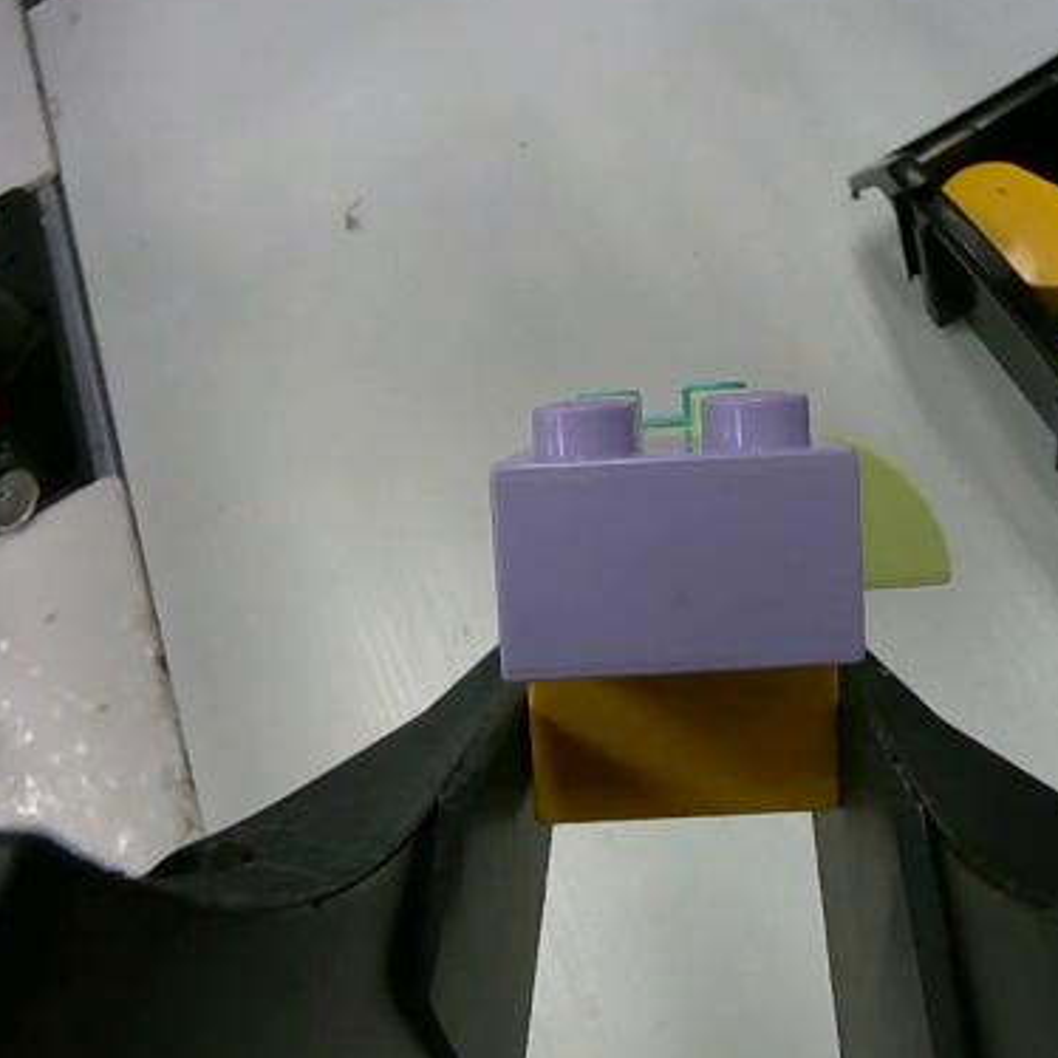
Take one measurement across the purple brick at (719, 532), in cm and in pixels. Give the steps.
Real span ≈ 3.2 cm
Edges: (496, 543), (858, 526)
Apparent span = √((858 − 496)² + (543 − 526)²) = 362 px
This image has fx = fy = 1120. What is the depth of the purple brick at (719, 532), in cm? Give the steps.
Distance from the camera = focal length × real span ÷ apparent span = 1120 × 3.2 ÷ 362 = 9.9 cm
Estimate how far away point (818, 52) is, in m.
0.478
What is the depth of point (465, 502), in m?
0.439
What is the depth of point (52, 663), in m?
0.463
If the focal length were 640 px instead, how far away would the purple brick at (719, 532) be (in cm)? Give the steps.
Distance from the camera = focal length × real span ÷ apparent span = 640 × 3.2 ÷ 362 = 5.7 cm
